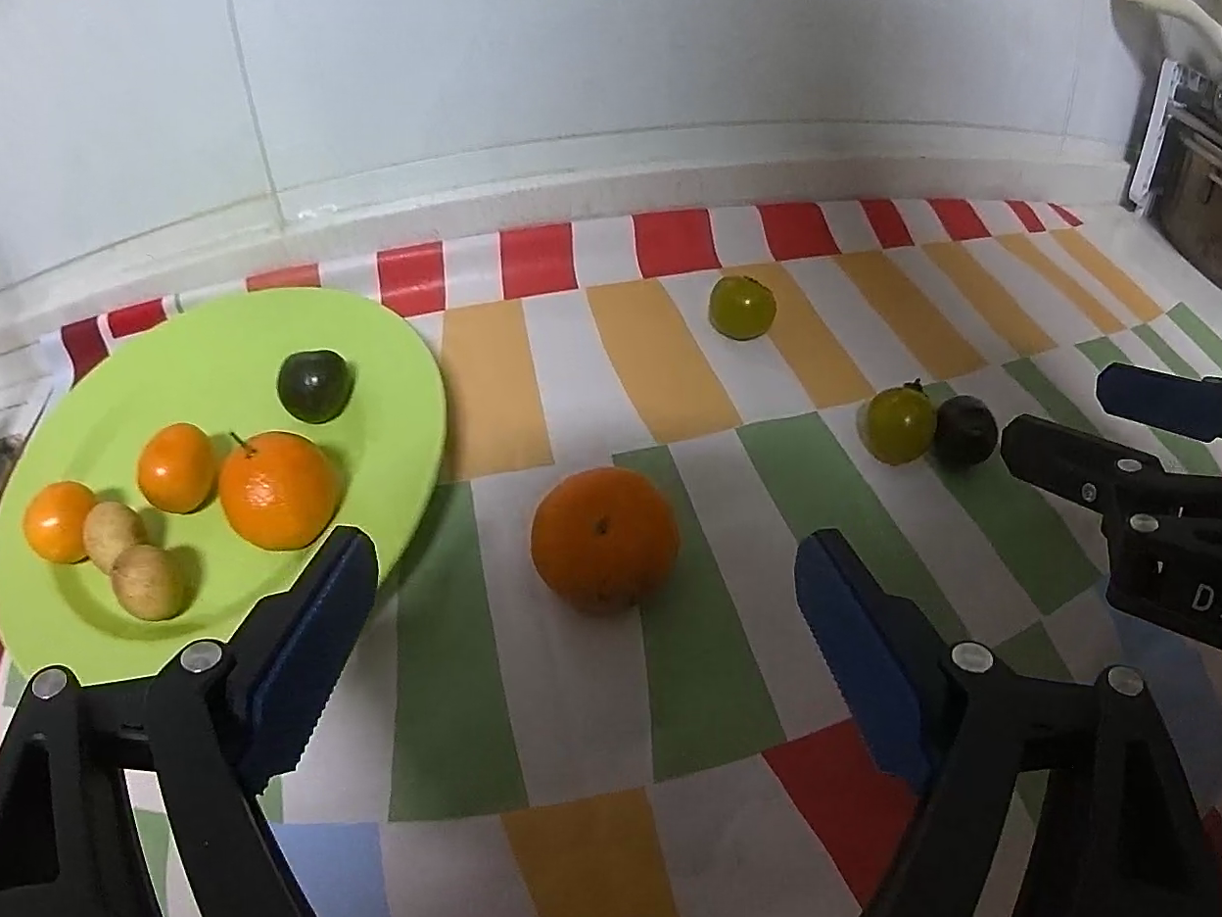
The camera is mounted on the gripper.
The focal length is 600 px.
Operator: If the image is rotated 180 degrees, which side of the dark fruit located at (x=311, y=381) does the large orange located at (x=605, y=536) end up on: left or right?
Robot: left
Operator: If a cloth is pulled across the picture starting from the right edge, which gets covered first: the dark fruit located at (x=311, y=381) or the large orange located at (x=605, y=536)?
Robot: the large orange
